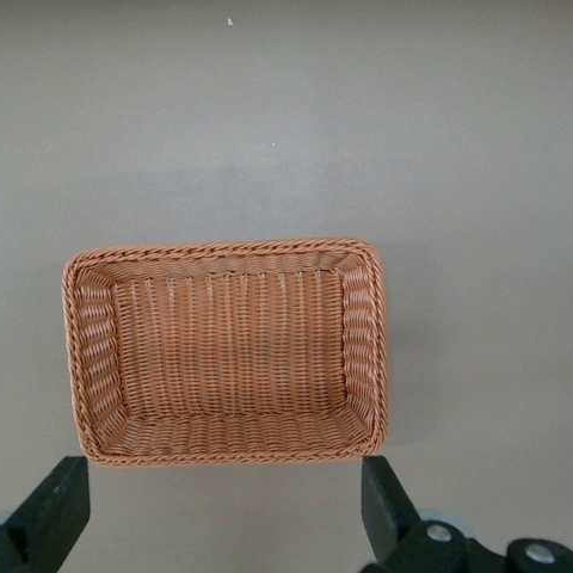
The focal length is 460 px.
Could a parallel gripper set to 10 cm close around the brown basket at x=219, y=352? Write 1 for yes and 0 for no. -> 0
